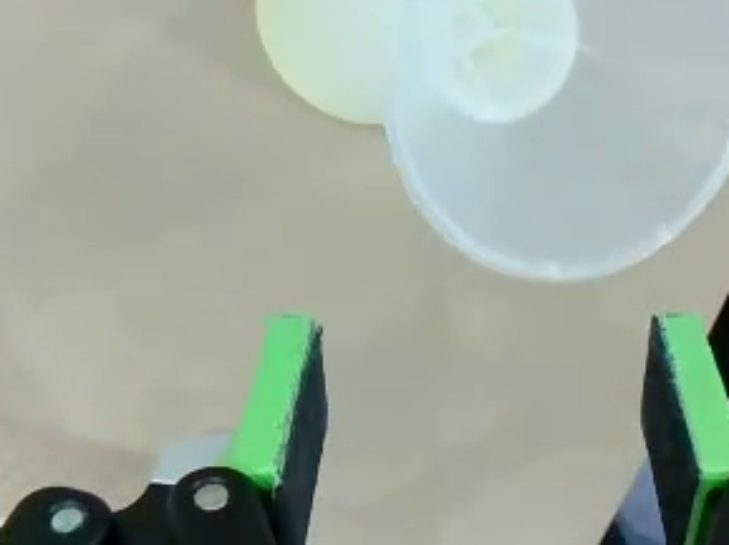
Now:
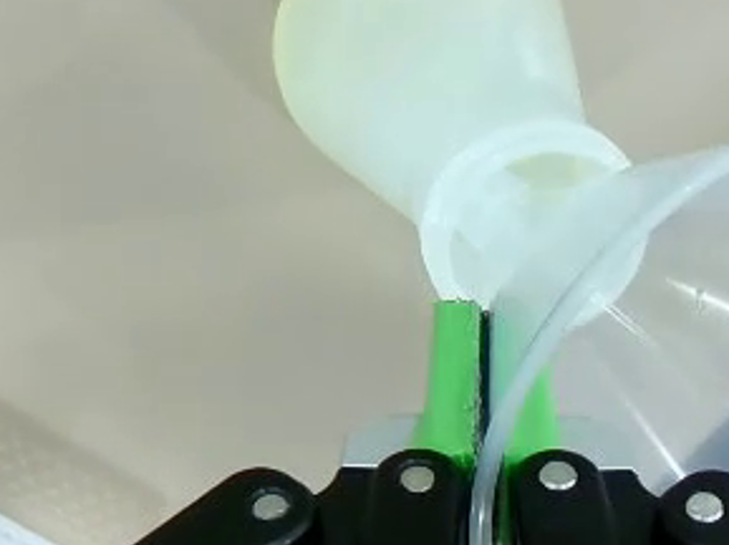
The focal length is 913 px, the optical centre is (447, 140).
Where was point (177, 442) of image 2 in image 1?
hidden
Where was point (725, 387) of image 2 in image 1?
[660, 106]
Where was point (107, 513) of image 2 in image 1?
hidden
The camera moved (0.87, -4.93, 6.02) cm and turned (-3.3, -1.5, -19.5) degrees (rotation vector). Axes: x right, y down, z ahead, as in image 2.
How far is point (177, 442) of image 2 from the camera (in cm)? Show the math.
In image 1: hidden, so can't triangulate
Depth by eye ≈ 37.3 cm
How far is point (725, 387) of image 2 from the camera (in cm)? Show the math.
In image 1: (660, 106)
Lens distortion: too large to triangulate
Depth by eye ≈ 16.6 cm
